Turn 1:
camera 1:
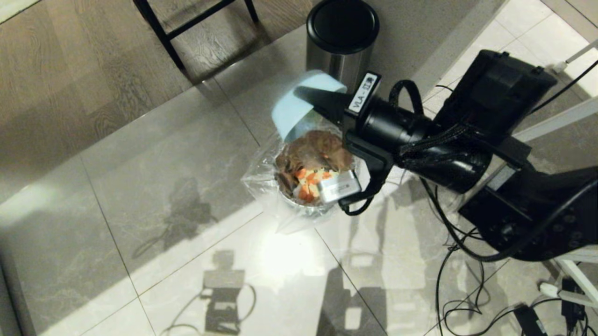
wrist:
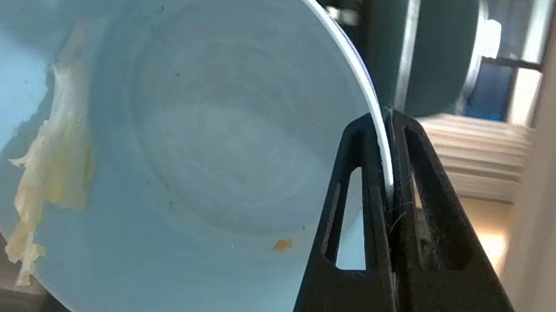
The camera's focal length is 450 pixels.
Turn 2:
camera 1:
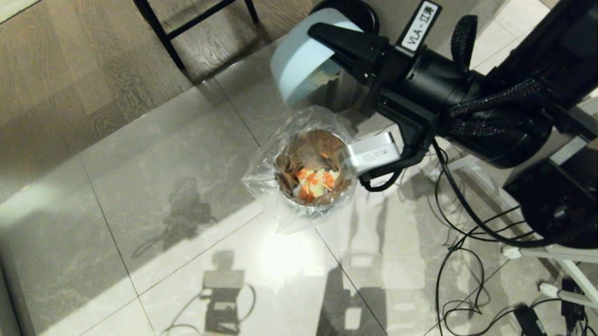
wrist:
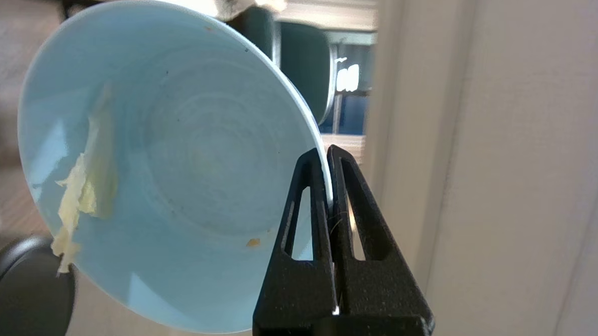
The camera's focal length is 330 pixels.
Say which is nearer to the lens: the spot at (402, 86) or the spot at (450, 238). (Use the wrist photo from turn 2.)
spot at (450, 238)
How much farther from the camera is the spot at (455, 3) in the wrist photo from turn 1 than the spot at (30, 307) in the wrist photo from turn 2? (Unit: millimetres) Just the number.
644
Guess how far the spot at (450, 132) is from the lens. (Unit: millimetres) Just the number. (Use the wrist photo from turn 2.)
384
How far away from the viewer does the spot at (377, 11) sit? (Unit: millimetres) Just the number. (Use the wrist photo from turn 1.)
838
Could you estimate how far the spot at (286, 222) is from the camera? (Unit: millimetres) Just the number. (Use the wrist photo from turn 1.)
168
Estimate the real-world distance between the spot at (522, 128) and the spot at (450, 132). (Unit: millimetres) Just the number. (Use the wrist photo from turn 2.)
107
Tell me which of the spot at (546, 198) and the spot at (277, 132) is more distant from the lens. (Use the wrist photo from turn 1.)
spot at (546, 198)
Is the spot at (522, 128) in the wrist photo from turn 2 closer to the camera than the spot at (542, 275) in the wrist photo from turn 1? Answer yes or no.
yes
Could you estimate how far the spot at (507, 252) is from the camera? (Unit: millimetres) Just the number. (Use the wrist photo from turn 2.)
296
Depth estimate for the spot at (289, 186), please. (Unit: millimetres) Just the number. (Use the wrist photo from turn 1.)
162
